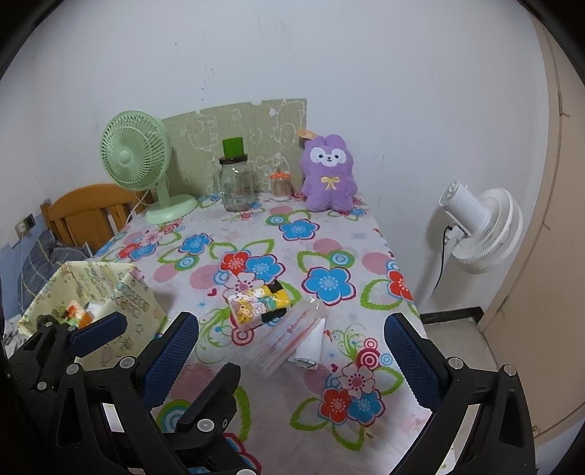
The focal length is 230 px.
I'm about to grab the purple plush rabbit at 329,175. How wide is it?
I'd put it at 13.2 centimeters.
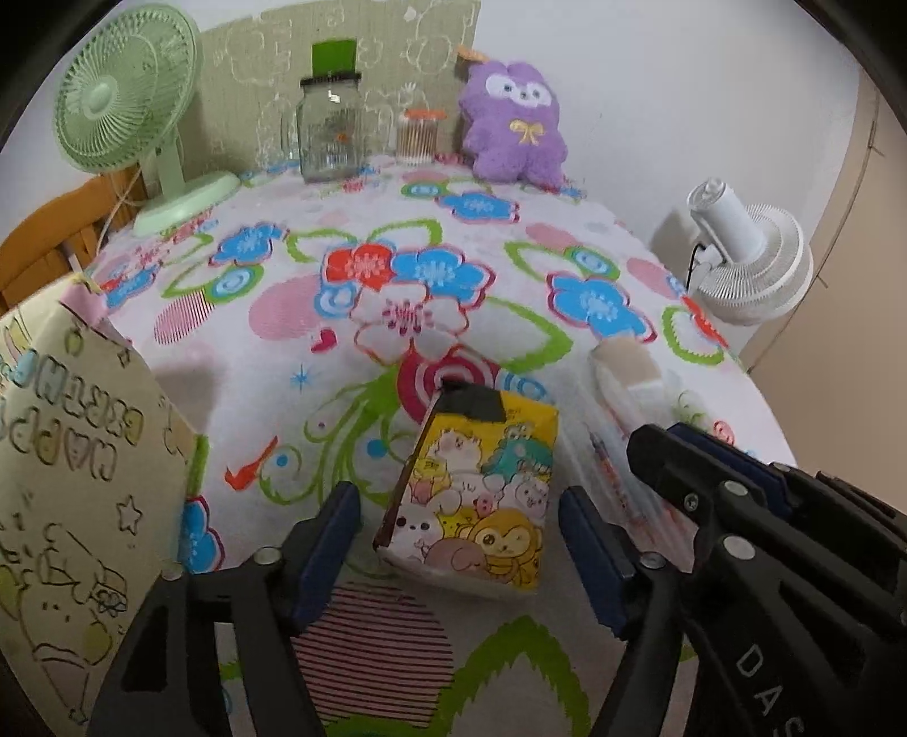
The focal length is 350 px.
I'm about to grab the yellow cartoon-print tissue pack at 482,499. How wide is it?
I'd put it at 4.9 centimeters.
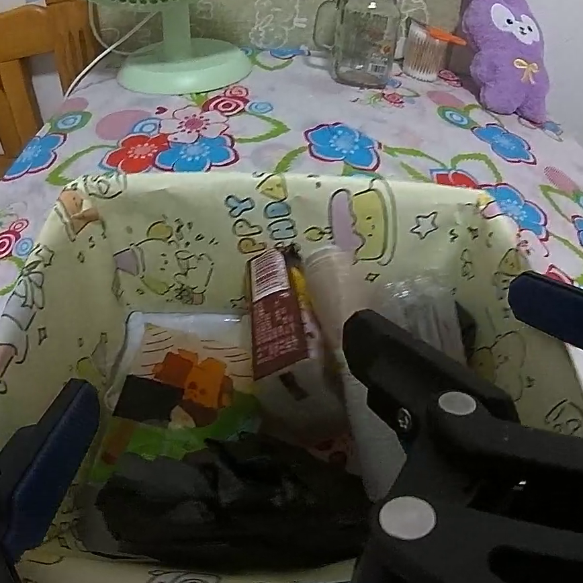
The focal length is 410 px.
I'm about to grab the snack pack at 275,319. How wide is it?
I'd put it at 2.4 centimeters.
